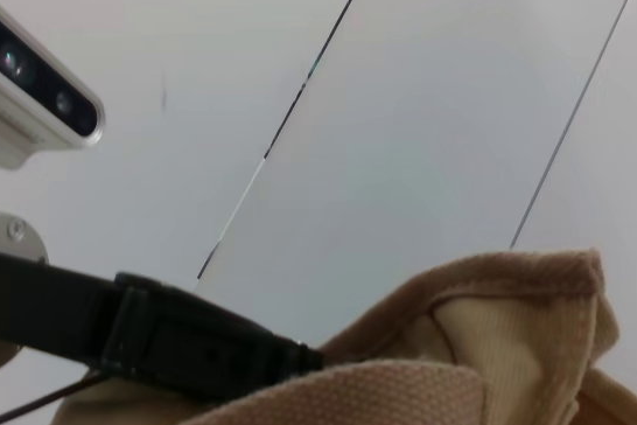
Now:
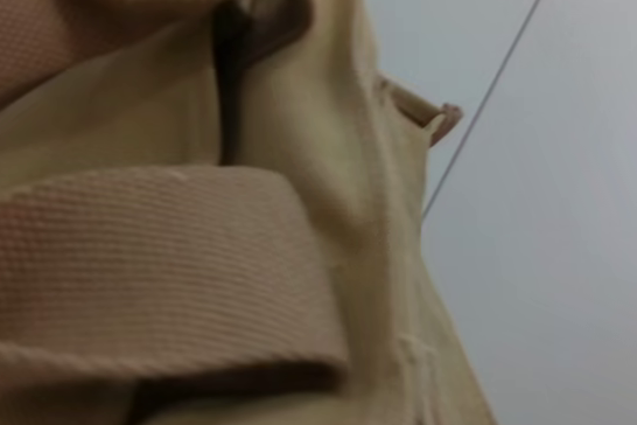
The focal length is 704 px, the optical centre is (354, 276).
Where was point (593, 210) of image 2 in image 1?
[614, 354]
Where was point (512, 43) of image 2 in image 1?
[527, 206]
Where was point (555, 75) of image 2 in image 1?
[568, 233]
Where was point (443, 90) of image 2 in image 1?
[469, 248]
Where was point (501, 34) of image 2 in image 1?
[516, 199]
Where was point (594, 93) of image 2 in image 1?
[604, 249]
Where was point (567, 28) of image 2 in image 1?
[574, 193]
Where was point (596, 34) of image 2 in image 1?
[601, 197]
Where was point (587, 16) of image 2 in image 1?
[591, 182]
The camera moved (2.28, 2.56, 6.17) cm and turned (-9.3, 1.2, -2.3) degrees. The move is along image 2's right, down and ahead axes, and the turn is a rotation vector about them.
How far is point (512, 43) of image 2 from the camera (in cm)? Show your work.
Match in image 1: (527, 206)
Lens distortion: small
With the camera's turn undone = (527, 206) rotated by (9.3, -1.2, 2.3) degrees = (521, 95)
Shift in y = 95 - 43 = 52 px
Pixels from centre = 95 - 276 = -181 px
Depth = (focal length * move down - pixels from centre * move ahead) / shift = (704 * 2.56 - (-181) * 6.17) / 52 = (1802.24 - (-1116.77)) / 52 = 2919.01 / 52 = 56.1 cm
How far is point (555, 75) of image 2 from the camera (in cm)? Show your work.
Match in image 1: (568, 233)
Lens distortion: small
With the camera's turn undone = (568, 233) rotated by (9.3, -1.2, 2.3) degrees = (560, 125)
Shift in y = 125 - 75 = 50 px
Pixels from centre = 125 - 276 = -151 px
Depth = (focal length * move down - pixels from centre * move ahead) / shift = (704 * 2.56 - (-151) * 6.17) / 50 = (1802.24 - (-931.67)) / 50 = 2733.91 / 50 = 54.7 cm
